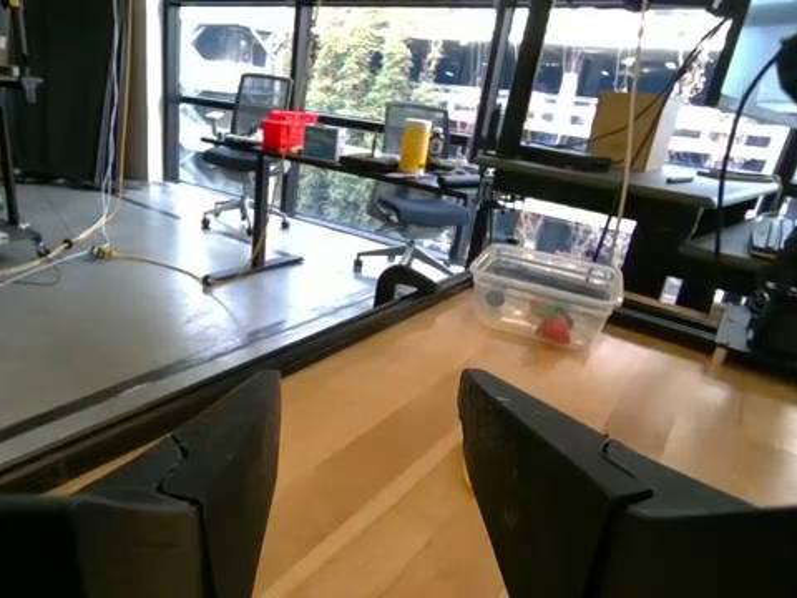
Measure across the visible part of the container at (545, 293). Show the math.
Physical size ~ 14.9 cm
Edge pixels: (473, 278), (610, 312)
Size in pixels = sqrt((610 - 473)**2 + (312 - 278)**2) = 141 px
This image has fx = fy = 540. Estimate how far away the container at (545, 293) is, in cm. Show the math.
Depth = focal length * physical size / size in pixels = 540 * 14.9 / 141 = 57.1 cm
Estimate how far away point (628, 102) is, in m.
1.111
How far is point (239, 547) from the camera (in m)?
0.077
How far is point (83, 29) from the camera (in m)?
4.195
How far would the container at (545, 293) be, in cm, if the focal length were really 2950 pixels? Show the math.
Depth = focal length * physical size / size in pixels = 2950 * 14.9 / 141 = 311.7 cm
